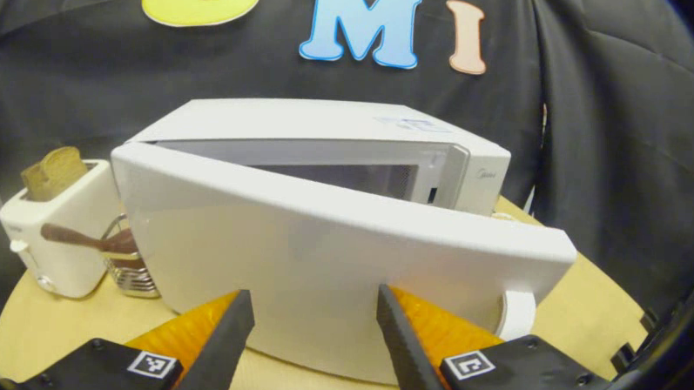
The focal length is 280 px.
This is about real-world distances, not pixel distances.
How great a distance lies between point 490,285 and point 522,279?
21 mm

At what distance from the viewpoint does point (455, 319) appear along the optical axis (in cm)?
11.3

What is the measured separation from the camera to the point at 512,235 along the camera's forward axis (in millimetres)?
137

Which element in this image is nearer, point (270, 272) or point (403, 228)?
point (403, 228)

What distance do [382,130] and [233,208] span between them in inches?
8.66

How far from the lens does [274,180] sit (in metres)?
0.167

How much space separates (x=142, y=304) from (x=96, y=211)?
0.189 metres

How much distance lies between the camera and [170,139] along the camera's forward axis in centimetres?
22.6

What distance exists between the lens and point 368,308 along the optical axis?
0.175 m

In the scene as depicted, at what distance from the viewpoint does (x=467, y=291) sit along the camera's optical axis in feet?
0.485

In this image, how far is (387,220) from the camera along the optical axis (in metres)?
0.143

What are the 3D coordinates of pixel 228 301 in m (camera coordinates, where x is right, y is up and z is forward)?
(-0.061, -0.066, 0.129)

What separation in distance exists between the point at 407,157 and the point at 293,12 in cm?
57.6

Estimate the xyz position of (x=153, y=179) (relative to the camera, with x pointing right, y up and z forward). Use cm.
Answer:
(-14.7, 1.1, 17.5)

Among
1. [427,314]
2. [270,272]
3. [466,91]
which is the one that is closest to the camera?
[427,314]

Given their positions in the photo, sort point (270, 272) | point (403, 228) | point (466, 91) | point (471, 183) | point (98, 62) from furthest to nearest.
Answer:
point (466, 91) > point (98, 62) > point (471, 183) > point (270, 272) > point (403, 228)

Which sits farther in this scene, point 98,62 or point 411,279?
point 98,62

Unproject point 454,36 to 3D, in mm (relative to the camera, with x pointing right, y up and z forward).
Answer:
(390, 599, 752)

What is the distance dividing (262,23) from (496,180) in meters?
0.646

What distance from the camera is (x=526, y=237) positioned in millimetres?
136

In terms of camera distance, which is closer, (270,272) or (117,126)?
(270,272)

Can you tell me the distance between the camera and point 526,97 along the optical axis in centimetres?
89.4

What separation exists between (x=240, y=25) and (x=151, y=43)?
8.99 inches
